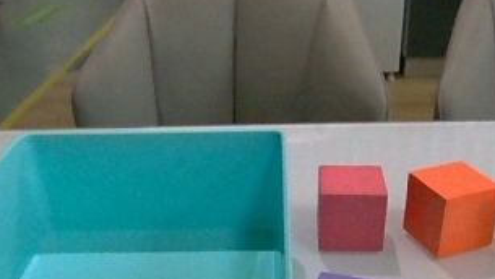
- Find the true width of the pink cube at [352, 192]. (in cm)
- 5.8 centimetres.
